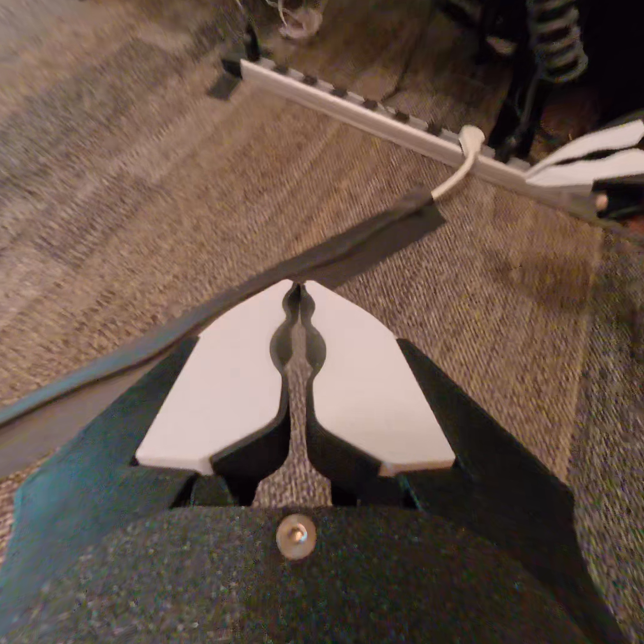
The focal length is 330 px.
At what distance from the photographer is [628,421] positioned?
0.45 metres

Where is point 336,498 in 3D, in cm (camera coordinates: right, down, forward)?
(1.4, 18.8, 36.7)

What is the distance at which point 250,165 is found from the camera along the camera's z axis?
0.56 meters

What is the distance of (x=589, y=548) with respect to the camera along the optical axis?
0.39 meters

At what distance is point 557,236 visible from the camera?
1.870 ft

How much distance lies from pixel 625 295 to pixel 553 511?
0.64 meters

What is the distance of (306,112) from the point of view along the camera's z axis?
627 millimetres

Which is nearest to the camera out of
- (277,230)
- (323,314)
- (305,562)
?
(305,562)

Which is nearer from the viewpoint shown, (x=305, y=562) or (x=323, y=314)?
(x=305, y=562)

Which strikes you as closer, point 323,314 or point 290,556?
point 290,556

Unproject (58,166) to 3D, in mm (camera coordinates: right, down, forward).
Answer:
(-429, -254, 502)

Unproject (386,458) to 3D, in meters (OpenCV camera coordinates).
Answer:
(0.012, 0.026, 0.066)

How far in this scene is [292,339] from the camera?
439 mm

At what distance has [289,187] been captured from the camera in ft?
1.79

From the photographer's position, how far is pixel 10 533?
319 millimetres

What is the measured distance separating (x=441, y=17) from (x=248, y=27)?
56.7 cm

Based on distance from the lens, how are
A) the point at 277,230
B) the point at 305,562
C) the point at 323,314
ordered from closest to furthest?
the point at 305,562 → the point at 323,314 → the point at 277,230

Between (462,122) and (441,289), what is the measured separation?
40.6cm

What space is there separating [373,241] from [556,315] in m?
0.29

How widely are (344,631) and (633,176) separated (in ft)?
1.28

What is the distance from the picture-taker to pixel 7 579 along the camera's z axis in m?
0.05

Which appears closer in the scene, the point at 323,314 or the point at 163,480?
the point at 163,480
